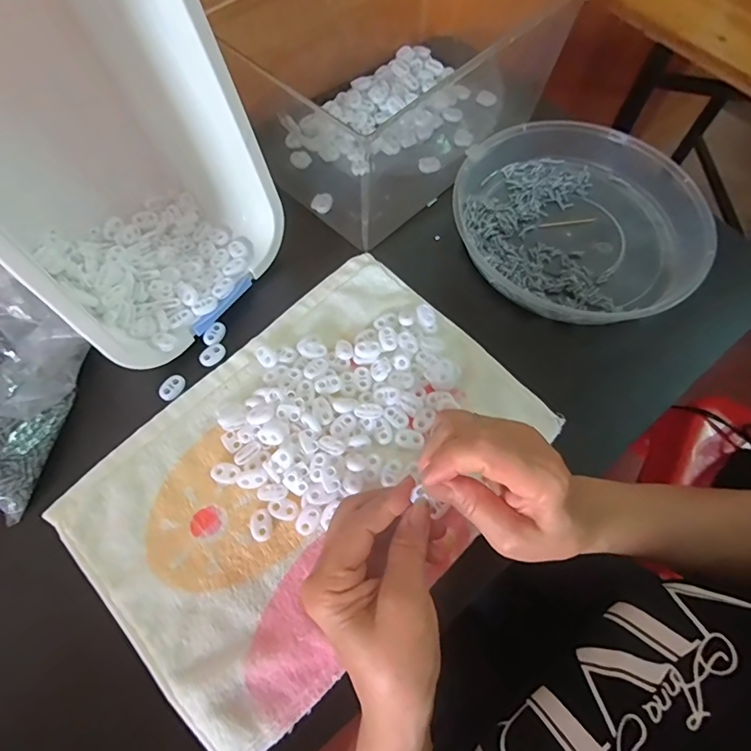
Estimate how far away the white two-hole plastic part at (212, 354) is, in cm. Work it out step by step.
Edges: (201, 364), (224, 346)
True size: about 2.5 cm
Apparent size = sqrt((224 - 201)^2 + (364 - 346)^2) = 29 px
Focal length: about 480 px
Depth = focal length * true size / apparent size = 480 * 2.5 / 29 = 41.4 cm
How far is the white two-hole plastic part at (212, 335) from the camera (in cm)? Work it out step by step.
Edges: (224, 325), (205, 344)
True size: about 2.4 cm
Apparent size = sqrt((224 - 205)^2 + (344 - 325)^2) = 27 px
Depth = focal length * true size / apparent size = 480 * 2.4 / 27 = 42.7 cm
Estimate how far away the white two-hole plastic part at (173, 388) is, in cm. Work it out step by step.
Edges: (183, 377), (161, 399)
True size: about 2.6 cm
Apparent size = sqrt((183 - 161)^2 + (399 - 377)^2) = 31 px
Depth = focal length * true size / apparent size = 480 * 2.6 / 31 = 40.3 cm
